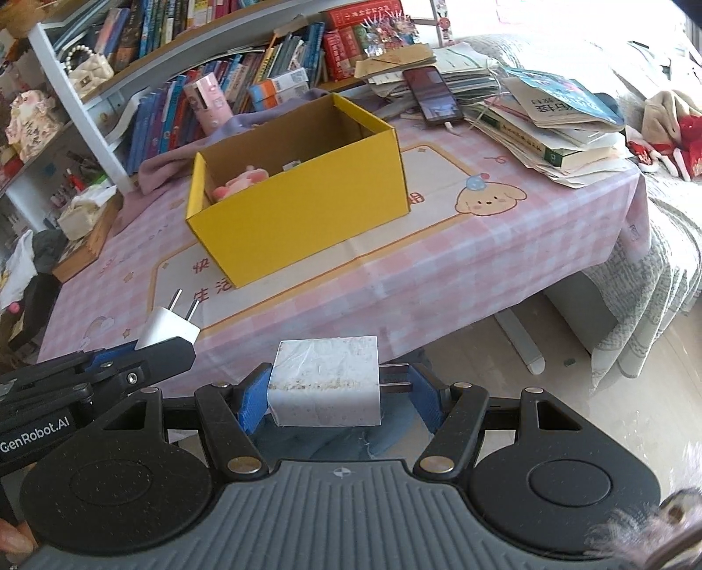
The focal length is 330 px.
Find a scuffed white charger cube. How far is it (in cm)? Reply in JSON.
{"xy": [323, 380], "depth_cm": 12.1}
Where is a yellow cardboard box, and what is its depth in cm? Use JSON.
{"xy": [347, 187], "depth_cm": 34.3}
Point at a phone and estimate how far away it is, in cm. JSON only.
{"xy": [439, 108], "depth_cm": 51.6}
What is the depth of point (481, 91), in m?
0.546
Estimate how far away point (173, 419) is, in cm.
8.2
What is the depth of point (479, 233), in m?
0.350
